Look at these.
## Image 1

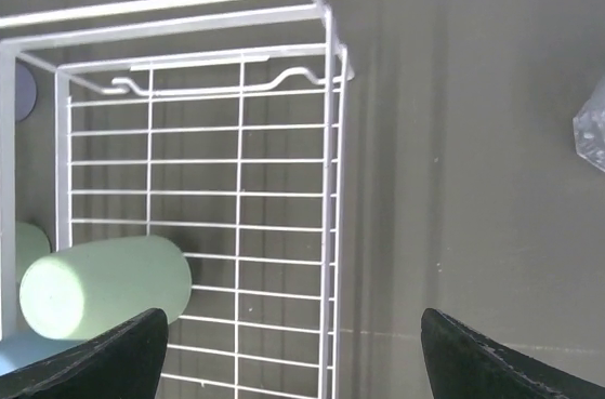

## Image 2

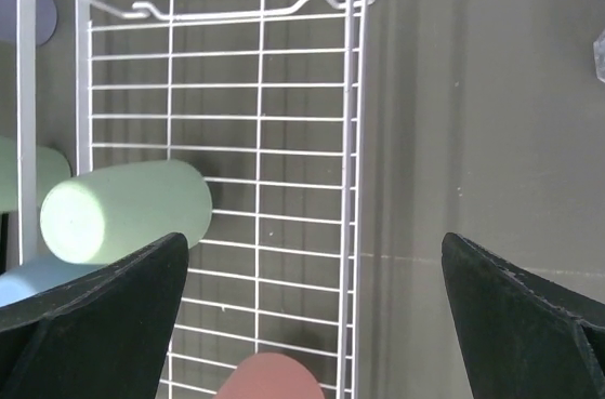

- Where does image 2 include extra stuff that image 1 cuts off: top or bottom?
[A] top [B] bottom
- B
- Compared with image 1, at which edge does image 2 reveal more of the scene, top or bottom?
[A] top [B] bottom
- B
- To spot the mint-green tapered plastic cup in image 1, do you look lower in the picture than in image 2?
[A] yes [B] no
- A
